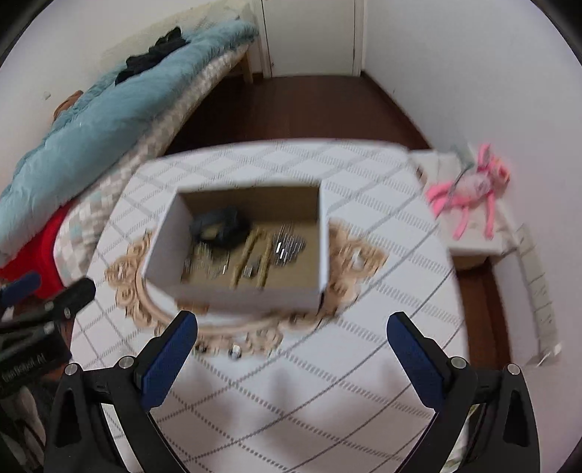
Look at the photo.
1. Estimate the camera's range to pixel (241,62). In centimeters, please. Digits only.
157
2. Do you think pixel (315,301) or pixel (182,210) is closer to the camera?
pixel (315,301)
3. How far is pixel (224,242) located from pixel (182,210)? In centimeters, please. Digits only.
7
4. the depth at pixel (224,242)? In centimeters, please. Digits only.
27
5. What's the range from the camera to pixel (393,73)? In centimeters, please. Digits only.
116
